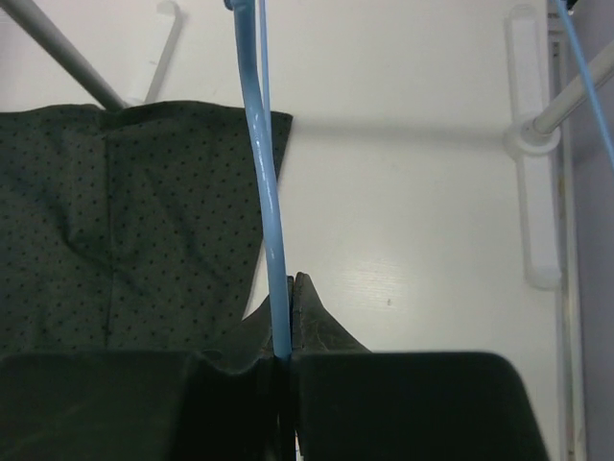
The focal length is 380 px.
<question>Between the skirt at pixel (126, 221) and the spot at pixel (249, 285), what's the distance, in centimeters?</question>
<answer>The distance is about 17.6 cm.</answer>
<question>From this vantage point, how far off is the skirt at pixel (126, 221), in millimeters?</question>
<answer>That's 471 mm.</answer>
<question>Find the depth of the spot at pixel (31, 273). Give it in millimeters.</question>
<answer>Roughly 472 mm from the viewpoint.</answer>
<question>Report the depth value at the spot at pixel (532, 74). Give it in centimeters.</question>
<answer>About 49.2 cm.</answer>
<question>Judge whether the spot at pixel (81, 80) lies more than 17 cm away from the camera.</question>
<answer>yes</answer>
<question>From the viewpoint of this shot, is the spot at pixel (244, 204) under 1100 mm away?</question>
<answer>yes</answer>
